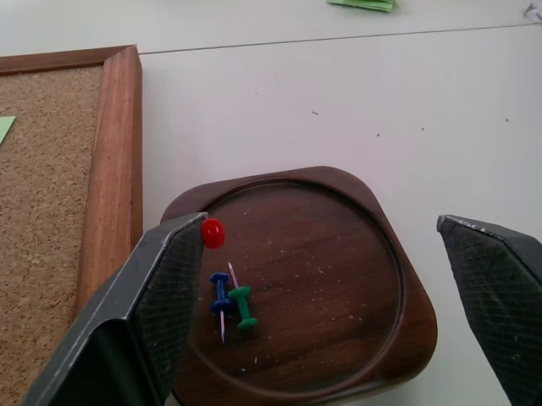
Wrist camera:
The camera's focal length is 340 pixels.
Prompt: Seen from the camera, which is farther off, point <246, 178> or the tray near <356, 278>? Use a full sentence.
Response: When point <246, 178> and the tray near <356, 278> are compared by camera distance, the farther is point <246, 178>.

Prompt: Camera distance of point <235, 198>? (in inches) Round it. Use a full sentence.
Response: Seen from the camera, point <235, 198> lies at a depth of 6 inches.

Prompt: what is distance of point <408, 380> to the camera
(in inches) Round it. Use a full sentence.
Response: Point <408, 380> appears at a camera distance of 4 inches.

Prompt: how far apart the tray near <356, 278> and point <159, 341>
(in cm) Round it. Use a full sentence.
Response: Measured point to point, the tray near <356, 278> and point <159, 341> are 8 centimetres apart.

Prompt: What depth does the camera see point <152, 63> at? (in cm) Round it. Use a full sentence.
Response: From where the picture was taken, point <152, 63> is about 23 centimetres away.

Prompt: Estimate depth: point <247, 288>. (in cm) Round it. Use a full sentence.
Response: From the lens, point <247, 288> is about 12 centimetres away.

